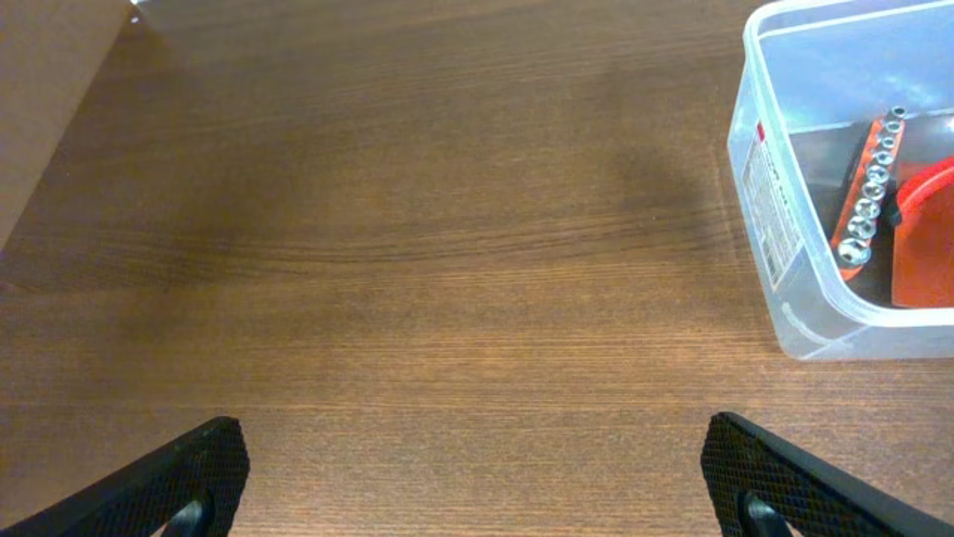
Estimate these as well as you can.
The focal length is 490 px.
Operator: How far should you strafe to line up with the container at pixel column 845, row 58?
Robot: Right: 8.4 inches
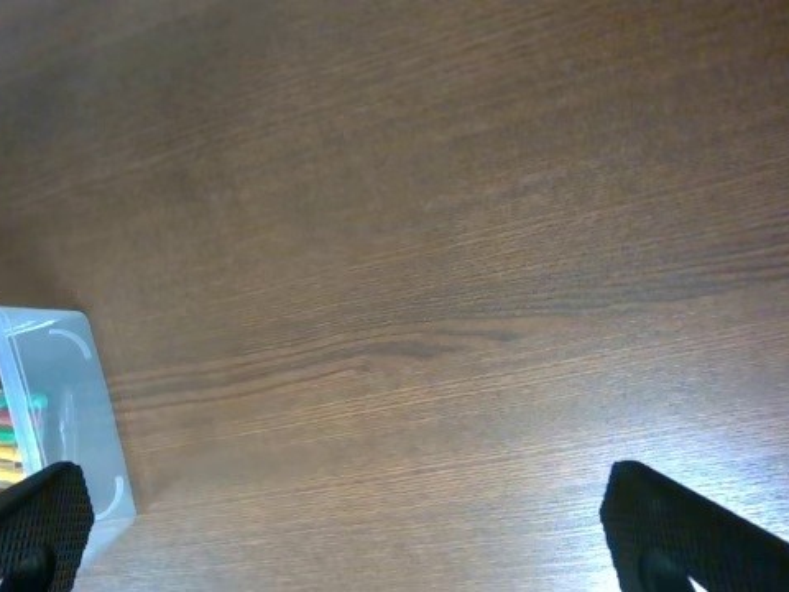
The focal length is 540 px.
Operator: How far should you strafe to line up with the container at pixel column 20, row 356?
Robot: Left: 7.4 inches
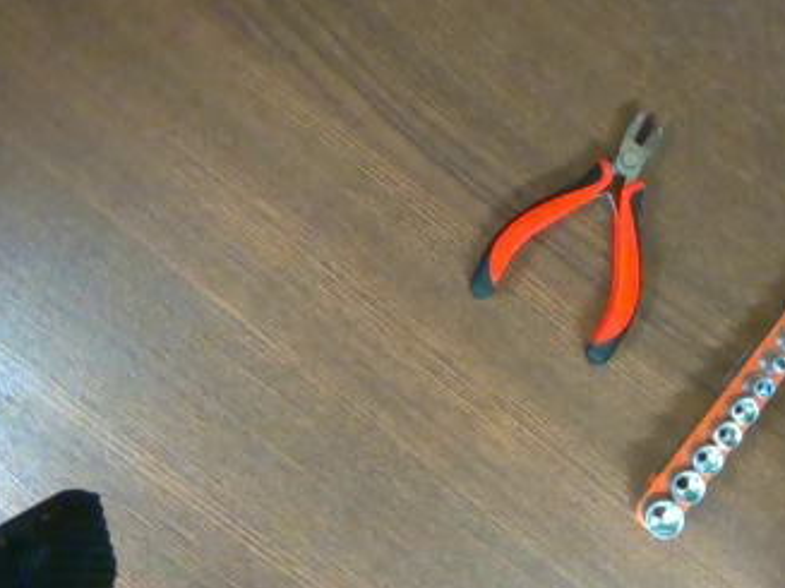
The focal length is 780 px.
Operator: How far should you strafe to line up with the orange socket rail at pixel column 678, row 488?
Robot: Right: 3.4 inches
